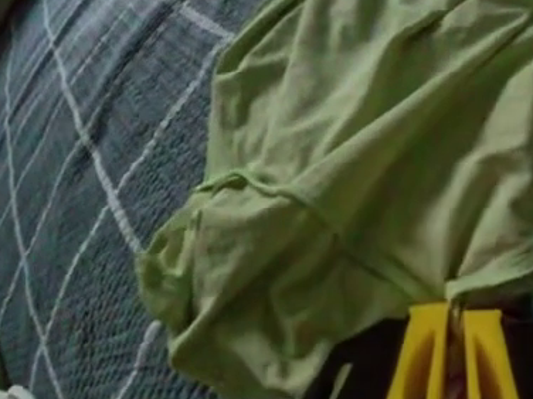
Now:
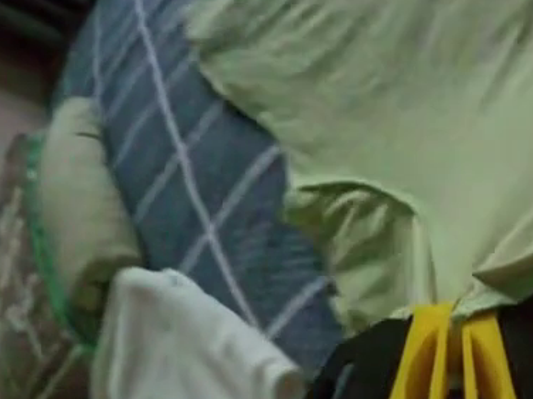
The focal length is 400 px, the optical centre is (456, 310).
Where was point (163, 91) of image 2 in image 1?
[14, 193]
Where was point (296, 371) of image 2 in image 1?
out of view
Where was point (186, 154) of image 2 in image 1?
[26, 261]
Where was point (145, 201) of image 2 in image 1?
[1, 312]
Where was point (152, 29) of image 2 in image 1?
[12, 127]
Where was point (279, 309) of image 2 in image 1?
out of view
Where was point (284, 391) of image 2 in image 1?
out of view
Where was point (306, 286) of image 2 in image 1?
out of view
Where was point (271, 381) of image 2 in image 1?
out of view
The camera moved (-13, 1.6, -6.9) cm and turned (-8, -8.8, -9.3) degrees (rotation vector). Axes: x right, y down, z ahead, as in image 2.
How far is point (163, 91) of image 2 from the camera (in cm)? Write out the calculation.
Match in image 1: (14, 193)
Lens distortion: too large to triangulate
Estimated depth ≈ 57.6 cm
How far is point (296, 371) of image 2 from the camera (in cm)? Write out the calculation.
Match in image 1: out of view, so can't triangulate
Estimated depth ≈ 38.9 cm
